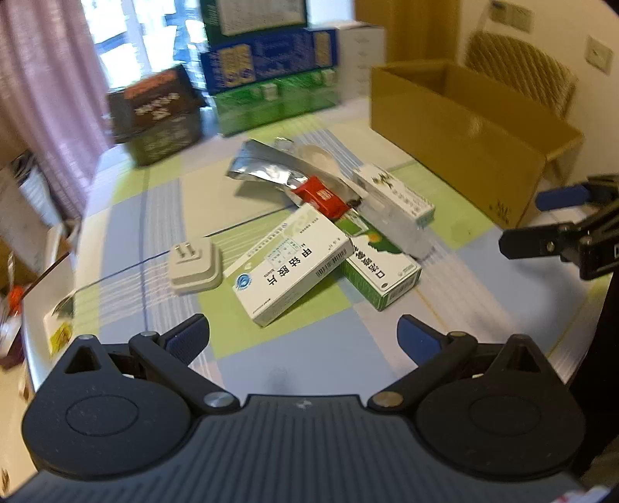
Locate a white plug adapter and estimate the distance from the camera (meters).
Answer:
[195, 265], 0.313 meters

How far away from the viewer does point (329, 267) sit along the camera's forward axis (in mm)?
288

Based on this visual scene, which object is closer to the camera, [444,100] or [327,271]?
[327,271]

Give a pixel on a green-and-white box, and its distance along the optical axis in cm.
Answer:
[381, 267], 28.2 cm

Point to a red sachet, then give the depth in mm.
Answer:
(319, 196), 333 mm

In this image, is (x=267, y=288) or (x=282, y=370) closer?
(x=282, y=370)

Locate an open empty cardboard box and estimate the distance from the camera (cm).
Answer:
[464,128], 31.8 cm

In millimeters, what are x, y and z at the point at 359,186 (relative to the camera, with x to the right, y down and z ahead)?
(76, -83, 388)

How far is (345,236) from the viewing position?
0.916 ft

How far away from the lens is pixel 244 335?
282 millimetres

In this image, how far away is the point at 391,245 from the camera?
29.9 cm

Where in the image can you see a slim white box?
(395, 194)

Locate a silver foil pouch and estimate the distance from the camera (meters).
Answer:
(267, 166), 0.366 meters

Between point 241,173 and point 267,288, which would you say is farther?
point 241,173

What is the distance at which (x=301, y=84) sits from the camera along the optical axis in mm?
525

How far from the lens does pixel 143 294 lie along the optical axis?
0.32m

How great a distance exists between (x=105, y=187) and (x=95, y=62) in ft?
3.47

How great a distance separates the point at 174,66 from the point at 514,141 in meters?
0.56

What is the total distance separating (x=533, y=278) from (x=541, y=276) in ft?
0.06

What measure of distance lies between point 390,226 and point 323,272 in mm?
103

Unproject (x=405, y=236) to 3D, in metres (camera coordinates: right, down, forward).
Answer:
(0.117, -0.012, 0.320)

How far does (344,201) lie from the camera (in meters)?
0.38

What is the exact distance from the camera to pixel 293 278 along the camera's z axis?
275 millimetres
